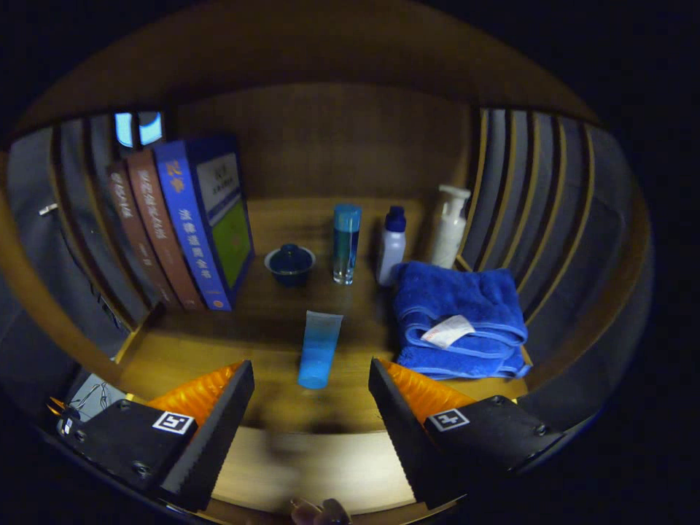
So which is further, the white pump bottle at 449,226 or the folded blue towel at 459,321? The white pump bottle.
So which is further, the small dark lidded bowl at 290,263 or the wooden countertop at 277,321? The small dark lidded bowl.
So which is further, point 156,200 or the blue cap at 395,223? The blue cap at 395,223.
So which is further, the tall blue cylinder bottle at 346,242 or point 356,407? The tall blue cylinder bottle at 346,242.
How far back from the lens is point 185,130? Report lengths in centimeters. 27.3 centimeters.
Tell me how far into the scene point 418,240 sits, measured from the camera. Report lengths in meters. 0.475 meters.
